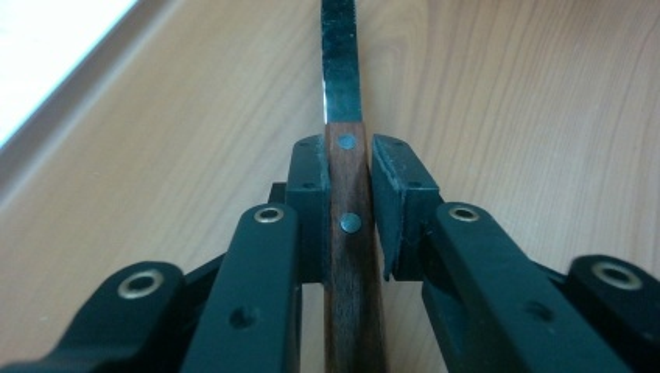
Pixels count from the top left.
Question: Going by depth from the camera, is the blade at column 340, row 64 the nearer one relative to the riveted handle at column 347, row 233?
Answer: no

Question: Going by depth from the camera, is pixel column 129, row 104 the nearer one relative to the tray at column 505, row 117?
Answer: no

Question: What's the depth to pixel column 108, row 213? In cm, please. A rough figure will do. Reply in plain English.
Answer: Along the camera's viewing axis, pixel column 108, row 213 is 14 centimeters out.

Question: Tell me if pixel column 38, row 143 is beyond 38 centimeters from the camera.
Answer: no

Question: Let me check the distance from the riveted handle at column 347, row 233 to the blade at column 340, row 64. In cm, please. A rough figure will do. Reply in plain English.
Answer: Straight-line distance, the riveted handle at column 347, row 233 to the blade at column 340, row 64: 6 centimeters.

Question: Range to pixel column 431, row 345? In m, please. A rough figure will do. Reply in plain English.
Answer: Pixel column 431, row 345 sits 0.11 meters from the camera.

